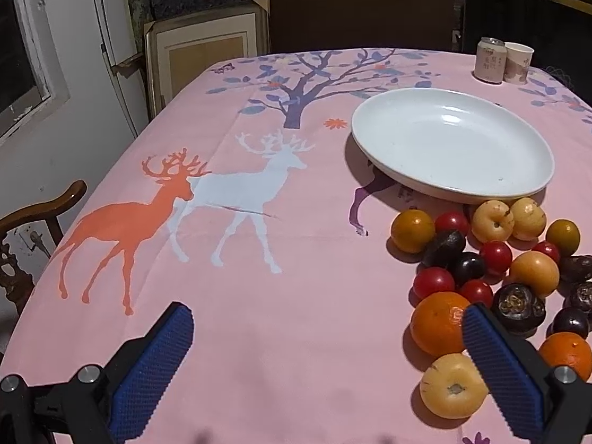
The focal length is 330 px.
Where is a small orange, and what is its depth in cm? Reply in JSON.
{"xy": [411, 230], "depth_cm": 25.7}
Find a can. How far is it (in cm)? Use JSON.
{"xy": [491, 53], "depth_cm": 53.3}
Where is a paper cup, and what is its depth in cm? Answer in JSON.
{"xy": [518, 62], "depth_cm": 54.2}
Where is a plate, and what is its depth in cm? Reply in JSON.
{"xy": [447, 144], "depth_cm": 39.0}
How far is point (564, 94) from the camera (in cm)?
53.7
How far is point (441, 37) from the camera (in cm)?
124.3
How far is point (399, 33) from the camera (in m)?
1.256
